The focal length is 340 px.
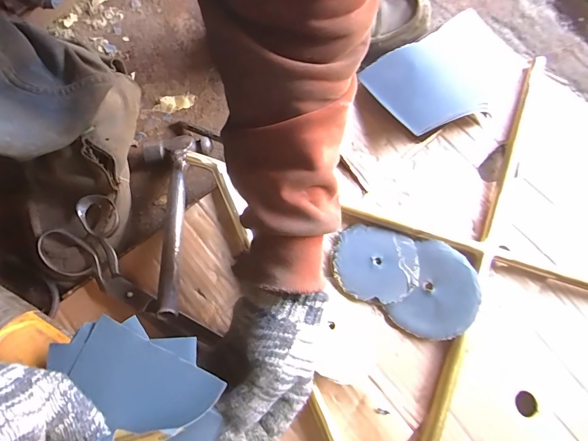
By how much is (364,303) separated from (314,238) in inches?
5.66

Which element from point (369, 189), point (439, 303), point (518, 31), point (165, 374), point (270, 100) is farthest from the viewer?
point (518, 31)

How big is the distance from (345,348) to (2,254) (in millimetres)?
405

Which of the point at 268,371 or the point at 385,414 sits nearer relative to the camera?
the point at 268,371

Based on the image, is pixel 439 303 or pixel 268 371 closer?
pixel 268 371

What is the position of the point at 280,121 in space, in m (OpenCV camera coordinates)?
(-0.010, -0.071, 0.246)

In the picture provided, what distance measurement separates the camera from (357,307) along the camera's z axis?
382 millimetres

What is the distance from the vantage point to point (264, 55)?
9.18 inches

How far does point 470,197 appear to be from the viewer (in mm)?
448

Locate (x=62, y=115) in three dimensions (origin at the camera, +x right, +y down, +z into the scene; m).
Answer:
(-0.220, -0.100, 0.314)

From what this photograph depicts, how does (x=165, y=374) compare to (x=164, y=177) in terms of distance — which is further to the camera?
(x=164, y=177)

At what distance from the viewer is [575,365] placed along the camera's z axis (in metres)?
0.395

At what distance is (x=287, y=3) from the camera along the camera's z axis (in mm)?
213

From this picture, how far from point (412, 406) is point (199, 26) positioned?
23.43 inches

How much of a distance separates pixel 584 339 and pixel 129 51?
696 millimetres

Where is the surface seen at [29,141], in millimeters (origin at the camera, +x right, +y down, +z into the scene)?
(-214, -64, 265)

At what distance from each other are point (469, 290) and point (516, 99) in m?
0.287

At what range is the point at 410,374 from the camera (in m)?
0.373

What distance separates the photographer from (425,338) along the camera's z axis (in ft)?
1.238

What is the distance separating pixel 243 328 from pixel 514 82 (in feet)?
1.629

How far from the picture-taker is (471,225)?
433mm

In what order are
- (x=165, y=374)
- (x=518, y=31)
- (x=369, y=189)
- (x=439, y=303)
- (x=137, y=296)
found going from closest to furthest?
(x=165, y=374), (x=137, y=296), (x=439, y=303), (x=369, y=189), (x=518, y=31)

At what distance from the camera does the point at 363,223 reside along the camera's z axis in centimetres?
41.6
